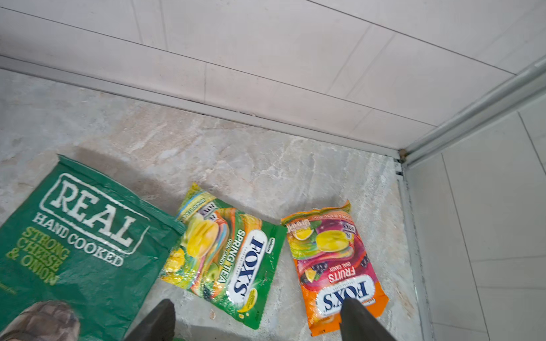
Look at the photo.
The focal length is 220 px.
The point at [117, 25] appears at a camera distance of 29.8 centimetres.
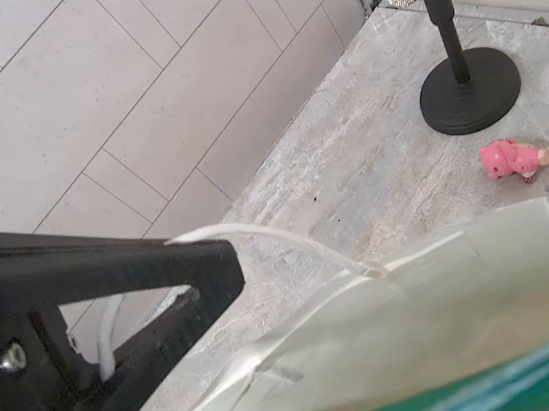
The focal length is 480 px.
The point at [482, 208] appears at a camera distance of 47.9 centimetres.
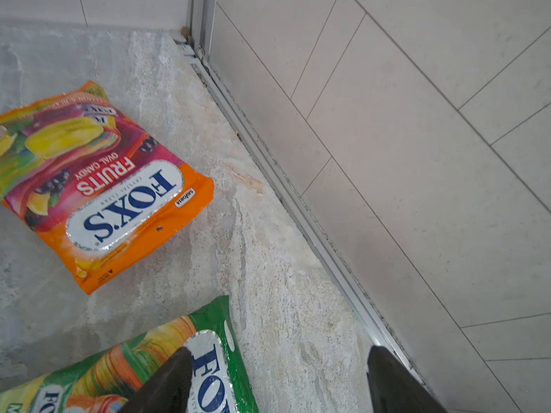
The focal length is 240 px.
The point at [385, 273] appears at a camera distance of 28.9 centimetres.
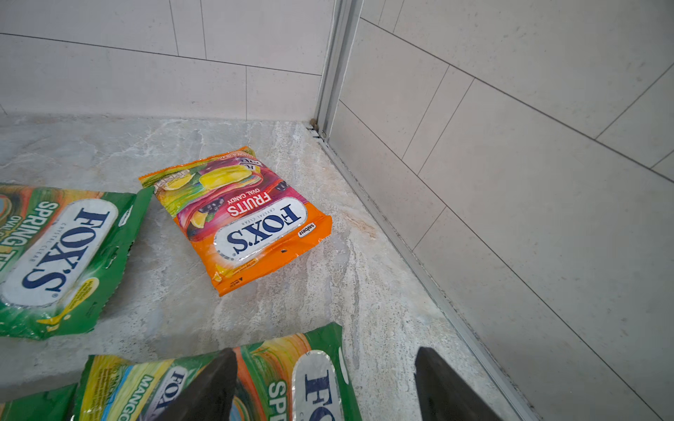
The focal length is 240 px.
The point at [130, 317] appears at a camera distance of 18.0 centimetres.
